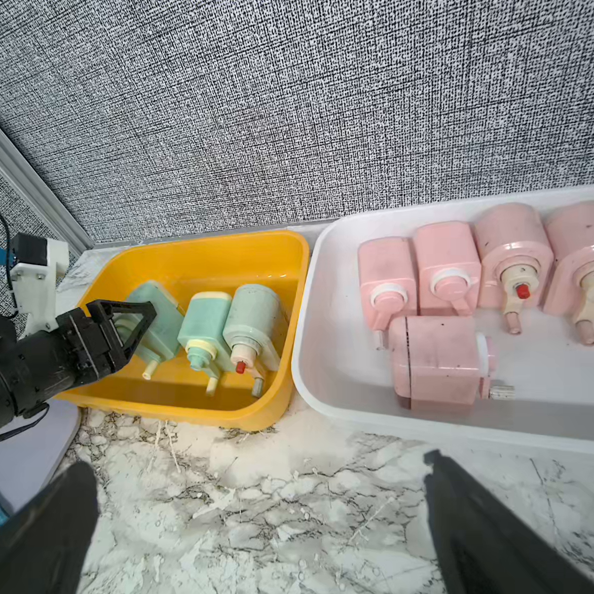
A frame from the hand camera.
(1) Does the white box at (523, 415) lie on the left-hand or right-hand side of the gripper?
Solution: The answer is right.
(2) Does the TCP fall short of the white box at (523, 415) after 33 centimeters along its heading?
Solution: No.
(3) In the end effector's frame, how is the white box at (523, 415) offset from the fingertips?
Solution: Shift 22.9 centimeters to the right, 13.6 centimeters down and 15.9 centimeters forward.
